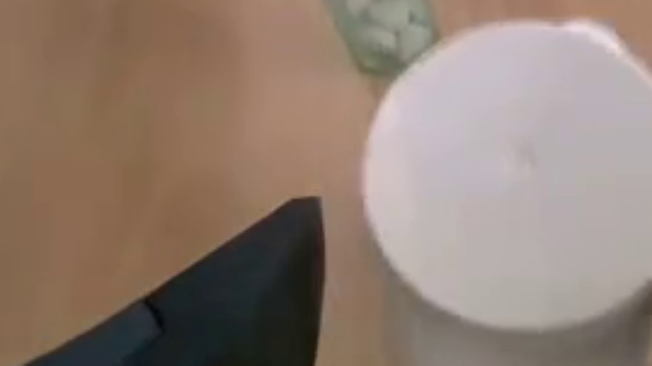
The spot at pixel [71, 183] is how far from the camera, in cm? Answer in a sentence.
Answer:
The camera sees the spot at pixel [71, 183] at a depth of 20.8 centimeters.
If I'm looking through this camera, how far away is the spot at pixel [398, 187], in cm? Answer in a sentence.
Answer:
The spot at pixel [398, 187] is at a depth of 9.3 centimeters.
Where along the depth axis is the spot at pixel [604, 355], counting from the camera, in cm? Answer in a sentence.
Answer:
The camera sees the spot at pixel [604, 355] at a depth of 9.6 centimeters.
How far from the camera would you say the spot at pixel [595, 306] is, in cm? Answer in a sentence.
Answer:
The spot at pixel [595, 306] is at a depth of 8.3 centimeters.
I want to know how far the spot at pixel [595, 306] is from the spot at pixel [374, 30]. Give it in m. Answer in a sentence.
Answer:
The segment joining the spot at pixel [595, 306] and the spot at pixel [374, 30] has a length of 0.109 meters.
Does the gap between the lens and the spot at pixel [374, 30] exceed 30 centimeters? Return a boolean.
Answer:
False
